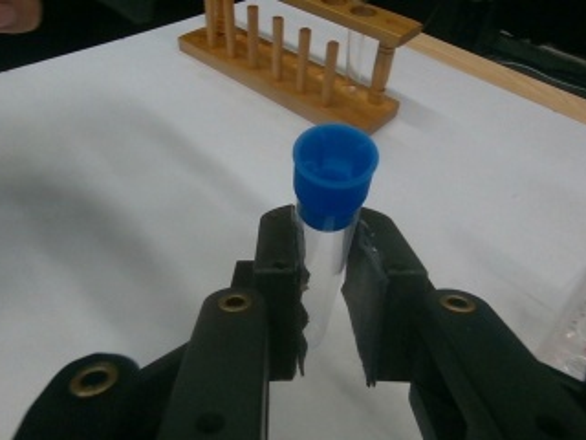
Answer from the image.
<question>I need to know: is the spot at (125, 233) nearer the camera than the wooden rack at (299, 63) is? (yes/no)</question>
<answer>yes</answer>
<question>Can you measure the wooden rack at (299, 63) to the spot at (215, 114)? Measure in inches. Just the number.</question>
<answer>3.4</answer>
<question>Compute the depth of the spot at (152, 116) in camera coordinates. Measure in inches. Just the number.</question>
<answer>13.9</answer>
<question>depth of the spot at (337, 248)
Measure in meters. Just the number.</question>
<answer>0.086</answer>
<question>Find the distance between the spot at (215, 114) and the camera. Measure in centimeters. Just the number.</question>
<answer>36.0</answer>
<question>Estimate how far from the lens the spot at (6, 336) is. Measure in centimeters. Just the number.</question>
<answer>21.1</answer>
